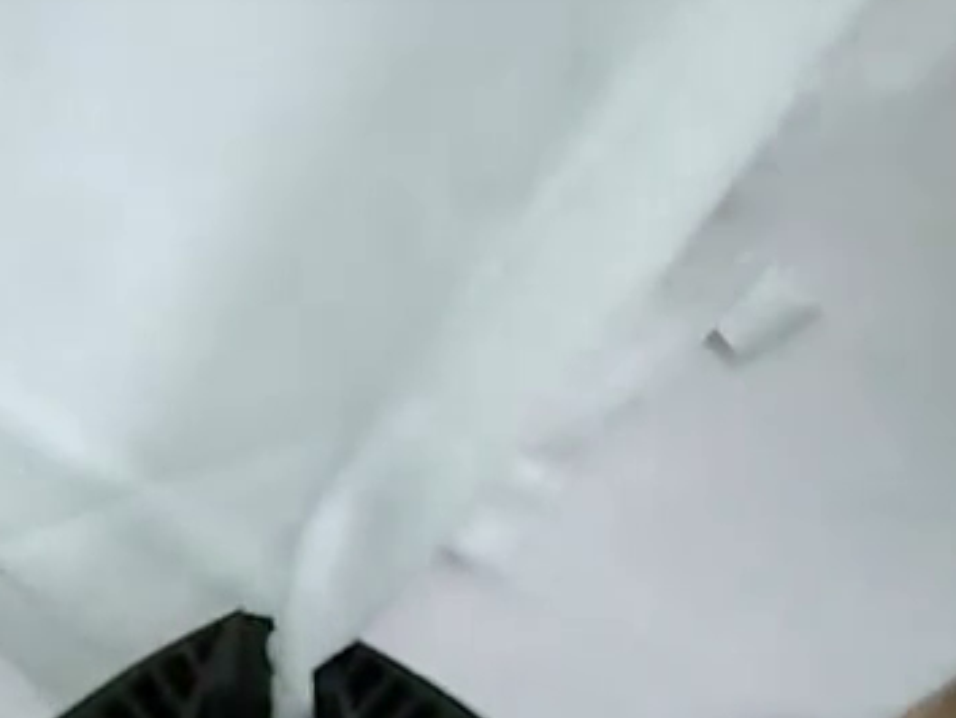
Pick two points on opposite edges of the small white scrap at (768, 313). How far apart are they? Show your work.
Real size ≈ 1.5 cm
Edges: (732, 364), (792, 280)
Apparent size = √((792 - 732)² + (364 - 280)²) = 103 px
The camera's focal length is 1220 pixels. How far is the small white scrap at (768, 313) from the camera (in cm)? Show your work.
Depth = focal length · real size / apparent size = 1220 · 1.5 / 103 = 17.8 cm
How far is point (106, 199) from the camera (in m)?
0.17
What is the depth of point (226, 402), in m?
0.18
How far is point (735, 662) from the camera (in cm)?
21.6
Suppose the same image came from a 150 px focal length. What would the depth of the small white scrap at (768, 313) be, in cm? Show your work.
Depth = focal length · real size / apparent size = 150 · 1.5 / 103 = 2.2 cm
